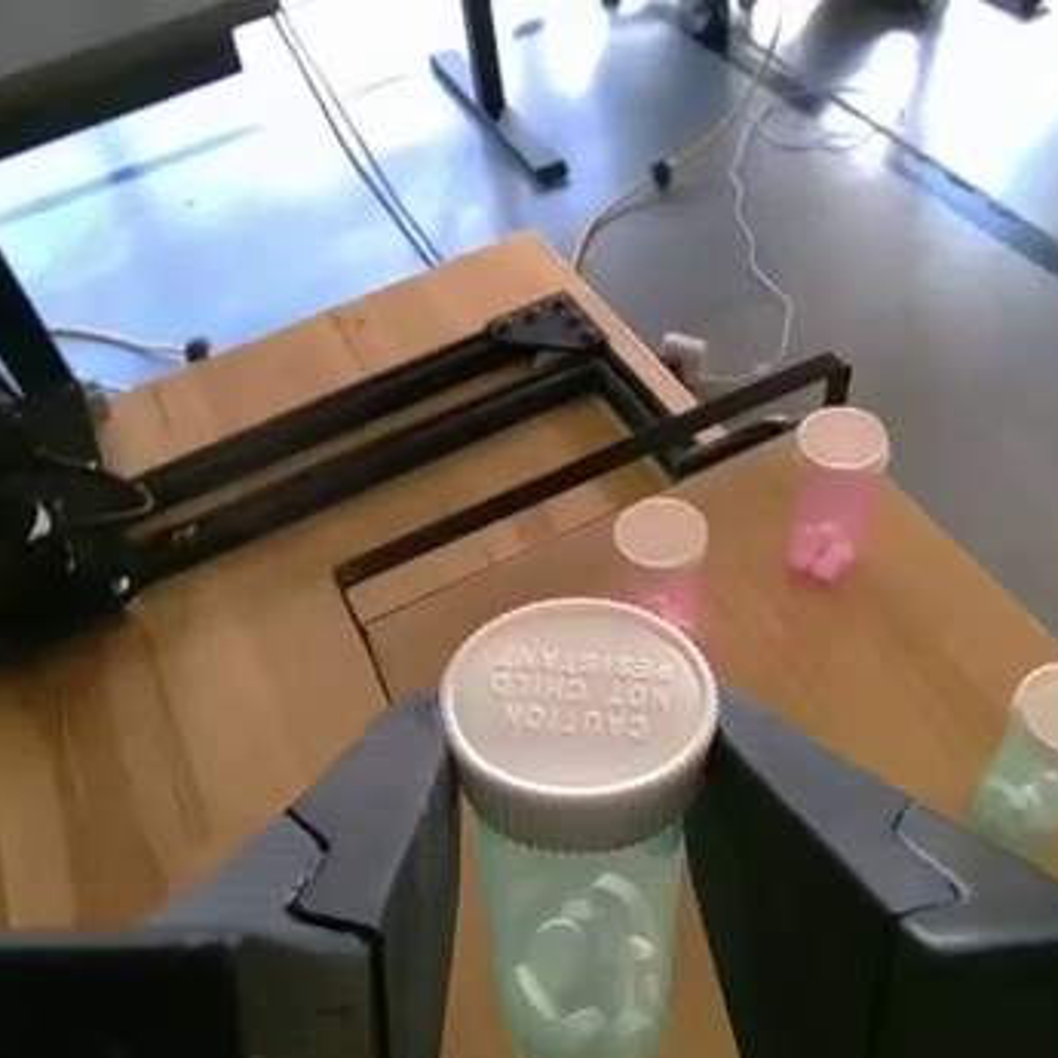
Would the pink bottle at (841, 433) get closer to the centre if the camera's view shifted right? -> yes
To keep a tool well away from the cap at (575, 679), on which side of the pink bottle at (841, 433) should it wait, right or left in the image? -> right
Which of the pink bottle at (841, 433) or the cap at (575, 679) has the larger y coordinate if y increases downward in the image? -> the cap
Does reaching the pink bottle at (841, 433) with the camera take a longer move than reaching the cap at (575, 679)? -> yes
